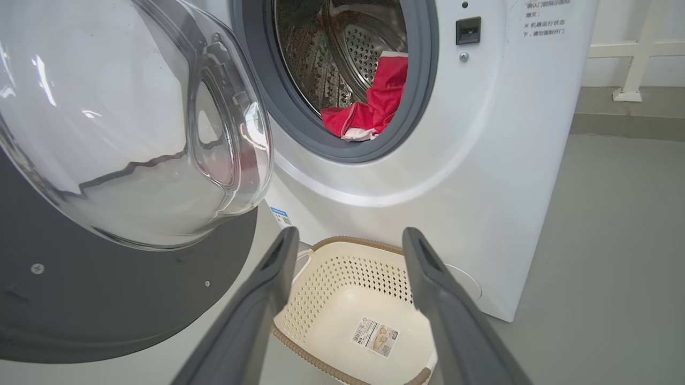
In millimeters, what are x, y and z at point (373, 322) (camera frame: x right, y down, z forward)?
(63, 217, 528)

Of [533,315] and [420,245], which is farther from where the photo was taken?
[533,315]

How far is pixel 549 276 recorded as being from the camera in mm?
506

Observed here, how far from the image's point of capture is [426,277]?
7.9 cm

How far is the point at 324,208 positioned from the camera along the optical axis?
54.5 cm

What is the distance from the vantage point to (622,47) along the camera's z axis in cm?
76.0

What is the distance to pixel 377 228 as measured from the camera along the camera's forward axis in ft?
1.597

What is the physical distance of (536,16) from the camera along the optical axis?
0.632 ft

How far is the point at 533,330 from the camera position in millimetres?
442

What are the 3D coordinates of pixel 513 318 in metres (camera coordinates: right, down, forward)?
(0.286, 0.173, 0.434)

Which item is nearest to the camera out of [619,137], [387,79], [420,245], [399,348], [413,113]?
[420,245]

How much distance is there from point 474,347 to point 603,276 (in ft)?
2.078

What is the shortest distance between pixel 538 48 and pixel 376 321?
0.486 meters

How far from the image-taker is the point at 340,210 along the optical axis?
516 mm

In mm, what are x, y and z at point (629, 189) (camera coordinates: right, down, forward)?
(710, -65, 619)

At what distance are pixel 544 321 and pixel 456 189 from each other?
12.72 inches

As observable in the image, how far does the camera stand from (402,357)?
0.465 metres

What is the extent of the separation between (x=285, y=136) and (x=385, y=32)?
356 millimetres

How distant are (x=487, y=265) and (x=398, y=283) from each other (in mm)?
184

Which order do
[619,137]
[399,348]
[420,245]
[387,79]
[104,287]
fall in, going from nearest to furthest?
[420,245], [104,287], [387,79], [399,348], [619,137]

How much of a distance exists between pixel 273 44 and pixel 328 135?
0.182m

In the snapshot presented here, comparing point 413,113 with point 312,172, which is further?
point 312,172

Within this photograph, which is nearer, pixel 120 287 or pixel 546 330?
pixel 120 287
